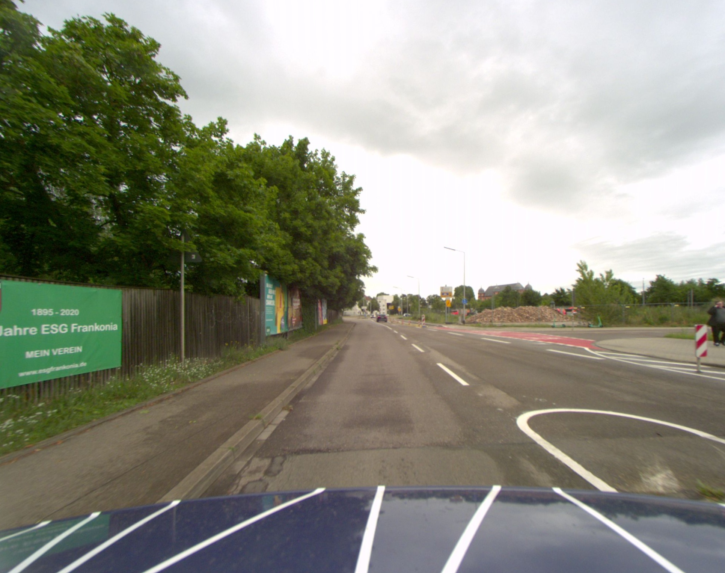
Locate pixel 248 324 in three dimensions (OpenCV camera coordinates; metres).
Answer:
(-3.99, 1.38, 12.29)

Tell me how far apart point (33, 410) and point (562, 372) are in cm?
1140

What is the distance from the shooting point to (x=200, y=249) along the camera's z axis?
26.7ft

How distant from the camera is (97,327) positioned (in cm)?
643

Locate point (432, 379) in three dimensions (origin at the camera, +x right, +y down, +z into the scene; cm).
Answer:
(189, 249, 884)

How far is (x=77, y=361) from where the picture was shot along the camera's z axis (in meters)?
6.00

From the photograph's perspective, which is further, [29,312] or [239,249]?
[239,249]

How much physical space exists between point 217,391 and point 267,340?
7143mm

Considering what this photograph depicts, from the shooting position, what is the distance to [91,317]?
20.7 feet

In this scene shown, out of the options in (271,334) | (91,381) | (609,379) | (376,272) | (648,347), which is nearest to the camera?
(91,381)

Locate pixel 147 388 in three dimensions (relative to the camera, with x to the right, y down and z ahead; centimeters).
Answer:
(-387, 185, 630)

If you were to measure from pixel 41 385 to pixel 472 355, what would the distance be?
42.4 ft

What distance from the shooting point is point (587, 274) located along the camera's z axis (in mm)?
31559

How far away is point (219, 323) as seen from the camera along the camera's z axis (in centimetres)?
1046

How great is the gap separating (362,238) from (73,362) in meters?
18.6

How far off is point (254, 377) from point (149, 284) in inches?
122

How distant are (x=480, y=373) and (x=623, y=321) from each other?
28.3 m

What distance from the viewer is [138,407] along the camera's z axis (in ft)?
18.2

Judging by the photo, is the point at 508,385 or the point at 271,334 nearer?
the point at 508,385

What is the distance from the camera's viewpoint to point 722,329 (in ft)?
38.4

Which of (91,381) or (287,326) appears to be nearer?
(91,381)

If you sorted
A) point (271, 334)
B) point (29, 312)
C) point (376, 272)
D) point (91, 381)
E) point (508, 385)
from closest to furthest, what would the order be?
point (29, 312), point (91, 381), point (508, 385), point (271, 334), point (376, 272)

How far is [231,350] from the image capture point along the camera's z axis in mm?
10972
